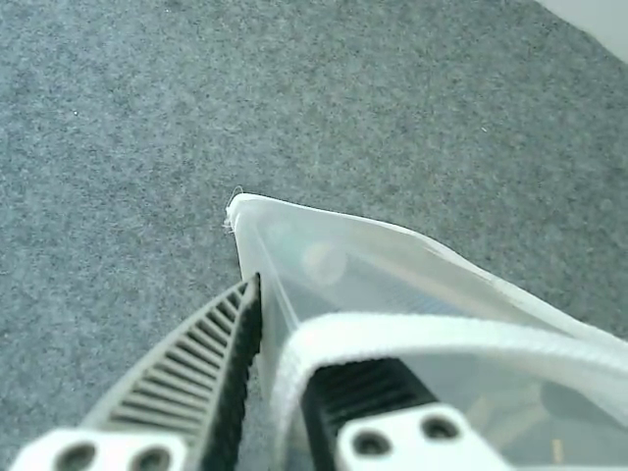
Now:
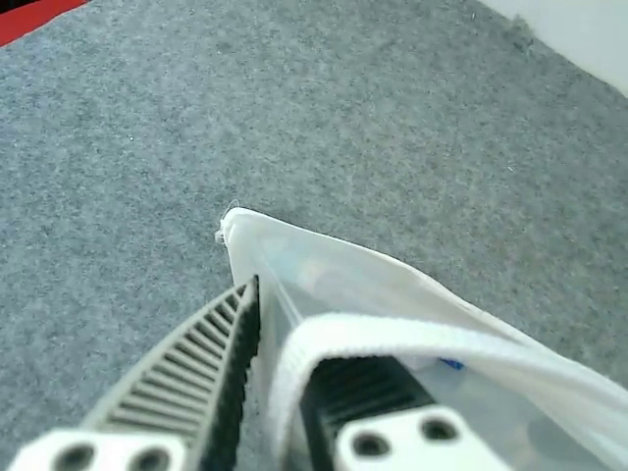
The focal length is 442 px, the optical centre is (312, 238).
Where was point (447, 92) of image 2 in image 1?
[418, 48]
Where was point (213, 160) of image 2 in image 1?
[167, 133]
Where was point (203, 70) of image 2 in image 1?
[151, 31]
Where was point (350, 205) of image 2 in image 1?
[317, 176]
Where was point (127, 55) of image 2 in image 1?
[64, 17]
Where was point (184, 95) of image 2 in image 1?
[132, 61]
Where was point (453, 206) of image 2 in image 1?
[425, 172]
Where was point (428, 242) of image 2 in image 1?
[399, 212]
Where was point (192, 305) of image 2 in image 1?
[154, 292]
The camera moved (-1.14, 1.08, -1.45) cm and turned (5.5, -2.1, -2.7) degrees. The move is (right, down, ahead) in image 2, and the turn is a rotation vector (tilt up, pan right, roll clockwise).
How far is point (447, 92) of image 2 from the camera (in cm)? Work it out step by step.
Match in image 1: (418, 48)
Lens distortion: small
Corrected for the turn = (418, 48) rotated by (-5.5, 2.1, 2.7) degrees = (439, 100)
Parallax in x = 439 - 447 = -8 px, too small to triangulate
Depth ≈ 35.1 cm
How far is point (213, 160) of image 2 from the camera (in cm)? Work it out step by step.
Match in image 1: (167, 133)
Lens distortion: small
Corrected for the turn = (167, 133) rotated by (-5.5, 2.1, 2.7) degrees = (191, 172)
Parallax in x = 191 - 213 = -22 px
Pixels from centre = 191 - 312 = -121 px
Depth = (focal length * move right - pixels from centre * move ahead) / parallax = (442 * (-1.14) - (-121) * (-1.45)) / (-22) = (-503.88 - 175.45) / (-22) = -679.33 / (-22) = 30.9 cm
